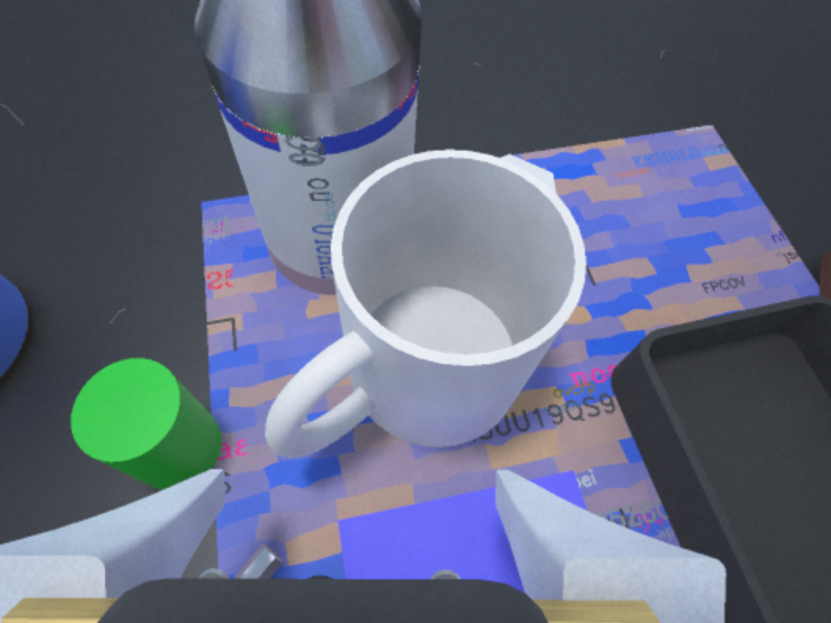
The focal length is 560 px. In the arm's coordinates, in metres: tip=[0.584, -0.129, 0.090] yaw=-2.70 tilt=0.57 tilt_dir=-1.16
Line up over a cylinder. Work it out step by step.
Cylinder: pixel (145, 424)
Where the gripper would land: (366, 517)
Offset right in the image ≈ -0.066 m
Offset up in the image ≈ 0.020 m
Image right, in the arm's axes = (cos(yaw), sin(yaw)) = (cos(-2.70), sin(-2.70)) = (-0.904, -0.427)
Image up, in the arm's axes = (-sin(yaw), cos(yaw)) = (0.427, -0.904)
Move = offset right · image right + offset up · image up = -0.066 · (-0.904, -0.427) + 0.020 · (0.427, -0.904) = (0.068, 0.010) m
Goal = tip + move = (0.584, -0.129) + (0.068, 0.010) = (0.652, -0.119) m
Length of the move = √(0.068² + 0.010²) = 0.069 m
Lined up already (within 0.02 m)? 0.069 ≥ 0.02, so no
